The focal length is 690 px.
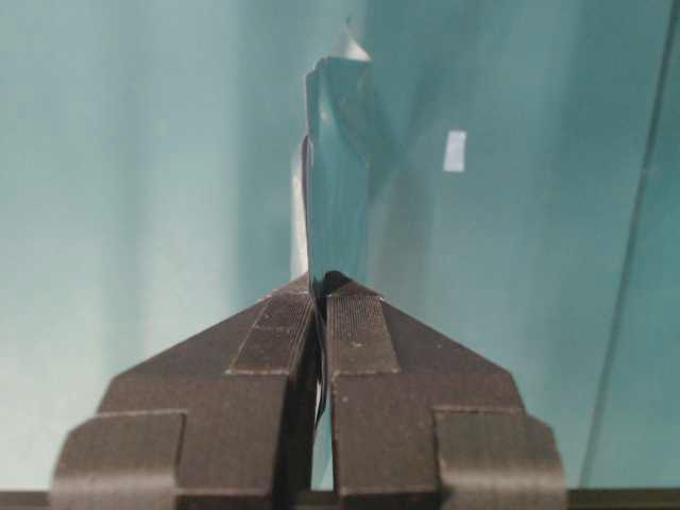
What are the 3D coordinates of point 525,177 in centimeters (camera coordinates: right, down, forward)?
(8.7, -4.0, 31.8)

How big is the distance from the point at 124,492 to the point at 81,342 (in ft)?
0.974

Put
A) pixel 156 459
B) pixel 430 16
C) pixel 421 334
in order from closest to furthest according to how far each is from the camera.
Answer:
1. pixel 156 459
2. pixel 421 334
3. pixel 430 16

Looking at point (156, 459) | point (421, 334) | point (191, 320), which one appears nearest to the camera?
point (156, 459)

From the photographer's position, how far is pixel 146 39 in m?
0.303

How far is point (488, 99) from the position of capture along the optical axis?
0.307 m

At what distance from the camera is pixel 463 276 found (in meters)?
0.336

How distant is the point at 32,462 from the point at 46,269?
4.60 inches

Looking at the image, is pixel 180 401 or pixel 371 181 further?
pixel 371 181

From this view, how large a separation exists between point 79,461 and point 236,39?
254 mm

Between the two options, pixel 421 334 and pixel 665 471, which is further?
pixel 665 471

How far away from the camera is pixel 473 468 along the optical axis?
77 mm

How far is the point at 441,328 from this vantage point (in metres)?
0.346

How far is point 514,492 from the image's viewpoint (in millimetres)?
77

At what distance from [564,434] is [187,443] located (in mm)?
324

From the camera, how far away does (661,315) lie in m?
0.340

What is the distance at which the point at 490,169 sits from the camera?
31.8cm

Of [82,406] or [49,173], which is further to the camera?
[82,406]

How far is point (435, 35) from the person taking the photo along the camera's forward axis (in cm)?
29.8

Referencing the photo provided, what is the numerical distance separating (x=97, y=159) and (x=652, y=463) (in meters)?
0.324

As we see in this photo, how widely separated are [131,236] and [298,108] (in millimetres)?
102

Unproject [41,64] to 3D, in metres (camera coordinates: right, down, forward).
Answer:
(-0.131, -0.090, 0.308)

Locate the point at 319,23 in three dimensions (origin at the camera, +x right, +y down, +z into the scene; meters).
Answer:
(-0.007, -0.104, 0.298)
